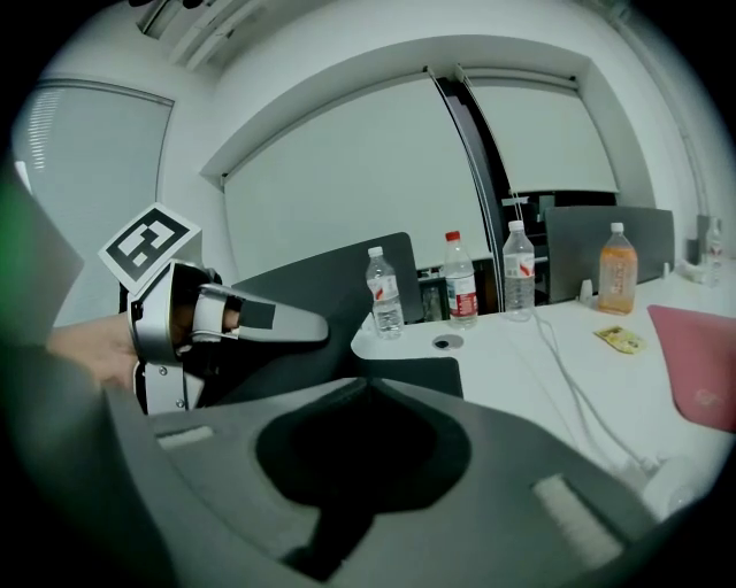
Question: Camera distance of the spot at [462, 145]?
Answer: 47.4 centimeters.

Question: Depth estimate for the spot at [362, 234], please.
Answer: 65.1 centimeters.

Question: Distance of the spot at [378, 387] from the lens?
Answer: 9.5 centimeters.

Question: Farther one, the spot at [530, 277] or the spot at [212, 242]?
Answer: The spot at [212, 242].

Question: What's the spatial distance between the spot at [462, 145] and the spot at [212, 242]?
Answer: 134.4 centimeters.

